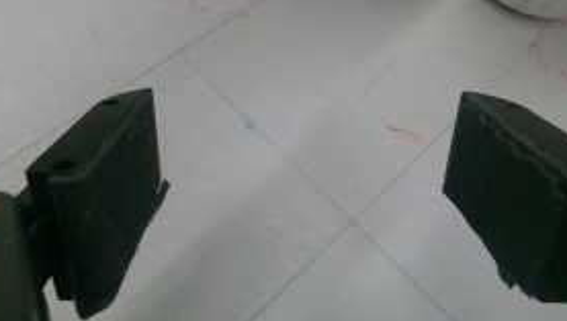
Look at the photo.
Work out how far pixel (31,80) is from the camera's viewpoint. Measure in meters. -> That's 0.156m.
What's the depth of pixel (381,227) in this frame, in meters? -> 0.146m, roughly.
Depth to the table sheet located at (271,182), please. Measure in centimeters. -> That's 14.9cm.
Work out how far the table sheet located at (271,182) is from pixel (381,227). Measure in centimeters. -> Close to 3.9cm.
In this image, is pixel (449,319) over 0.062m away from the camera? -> Yep.
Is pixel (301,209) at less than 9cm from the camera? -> Nope.
